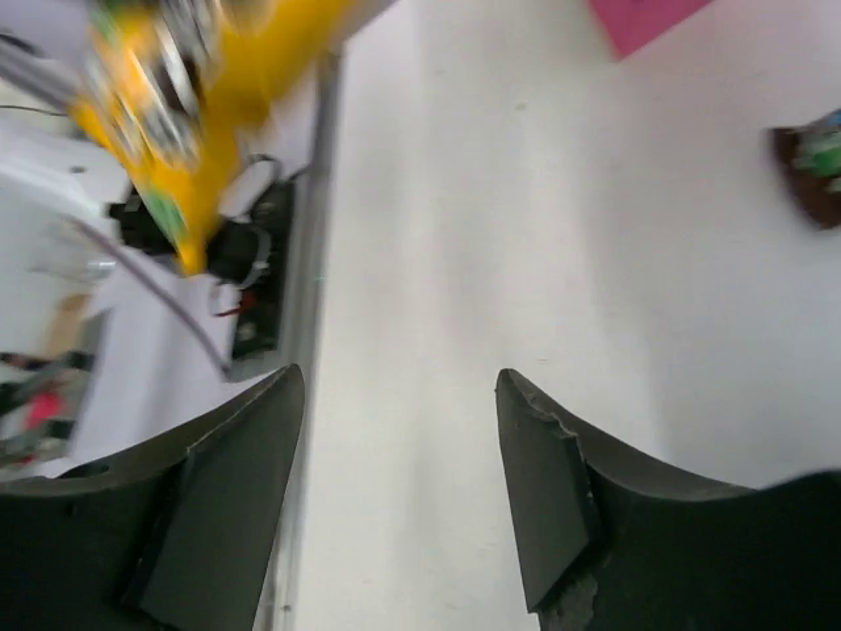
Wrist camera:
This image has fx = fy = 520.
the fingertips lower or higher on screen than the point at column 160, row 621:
higher
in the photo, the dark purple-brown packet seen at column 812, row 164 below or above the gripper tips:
above
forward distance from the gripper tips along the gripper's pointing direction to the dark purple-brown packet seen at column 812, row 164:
11.6 cm
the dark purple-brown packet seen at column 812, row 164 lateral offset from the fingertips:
17.9 cm to the right
